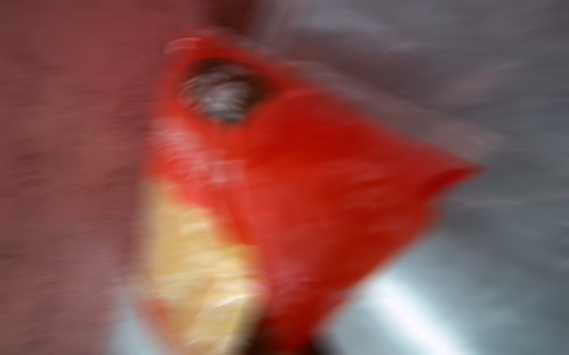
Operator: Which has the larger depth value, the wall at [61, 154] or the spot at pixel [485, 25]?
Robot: The wall at [61, 154].
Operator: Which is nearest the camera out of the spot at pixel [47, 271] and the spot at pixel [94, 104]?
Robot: The spot at pixel [94, 104].
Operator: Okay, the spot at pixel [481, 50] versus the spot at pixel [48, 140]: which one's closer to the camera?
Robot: The spot at pixel [481, 50].
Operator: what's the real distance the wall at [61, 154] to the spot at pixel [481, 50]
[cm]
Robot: 21.8 cm.
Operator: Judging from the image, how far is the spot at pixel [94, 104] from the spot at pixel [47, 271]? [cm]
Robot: 14.4 cm.
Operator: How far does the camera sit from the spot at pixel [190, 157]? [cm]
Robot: 10.5 cm.
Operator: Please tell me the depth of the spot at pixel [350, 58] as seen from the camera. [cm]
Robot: 10.1 cm.
